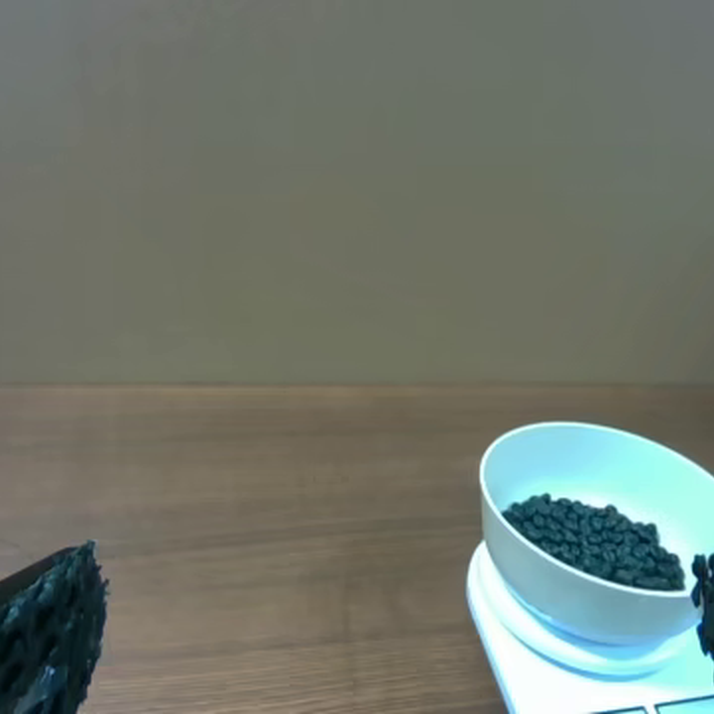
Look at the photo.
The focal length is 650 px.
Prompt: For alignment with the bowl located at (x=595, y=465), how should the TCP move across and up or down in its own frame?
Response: Right by 13.1 cm, down by 20.8 cm

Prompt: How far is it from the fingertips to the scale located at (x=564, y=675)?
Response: Around 32.1 cm

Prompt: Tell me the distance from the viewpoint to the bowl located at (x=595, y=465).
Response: Around 47.5 cm

